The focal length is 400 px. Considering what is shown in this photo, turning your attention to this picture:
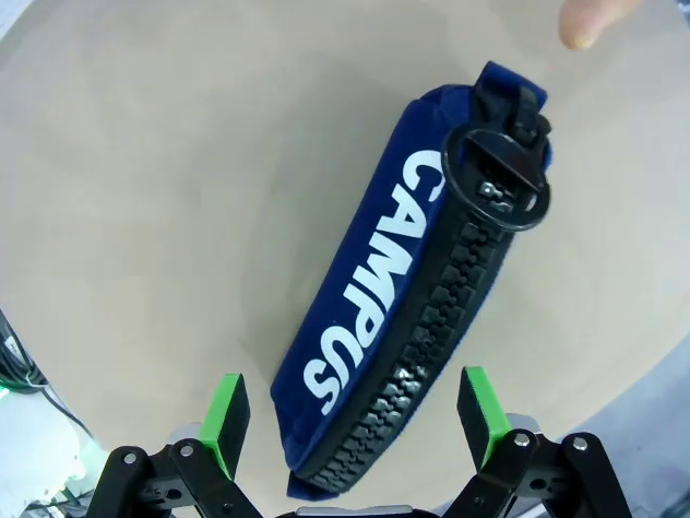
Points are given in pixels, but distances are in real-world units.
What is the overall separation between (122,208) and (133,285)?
2.01 inches

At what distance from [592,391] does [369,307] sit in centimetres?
20.0

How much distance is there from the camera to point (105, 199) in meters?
0.222

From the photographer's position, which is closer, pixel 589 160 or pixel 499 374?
pixel 589 160

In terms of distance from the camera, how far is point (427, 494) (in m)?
0.275

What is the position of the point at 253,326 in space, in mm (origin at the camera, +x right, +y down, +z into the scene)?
(-57, 42, 241)

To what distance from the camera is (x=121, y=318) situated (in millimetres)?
241

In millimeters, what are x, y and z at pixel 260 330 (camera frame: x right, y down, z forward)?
(-53, 44, 241)

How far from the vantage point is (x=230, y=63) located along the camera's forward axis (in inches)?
8.03

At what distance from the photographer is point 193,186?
221 millimetres

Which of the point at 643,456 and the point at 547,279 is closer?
the point at 547,279

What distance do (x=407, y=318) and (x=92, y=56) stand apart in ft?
0.823

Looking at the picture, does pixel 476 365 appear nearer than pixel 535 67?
No

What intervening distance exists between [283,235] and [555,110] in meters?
0.182

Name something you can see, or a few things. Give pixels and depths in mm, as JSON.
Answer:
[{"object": "pouch", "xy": [418, 285], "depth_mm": 137}]

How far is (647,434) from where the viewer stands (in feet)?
4.378

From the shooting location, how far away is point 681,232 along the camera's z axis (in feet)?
0.736

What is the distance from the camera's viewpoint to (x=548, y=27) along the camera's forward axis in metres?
0.195
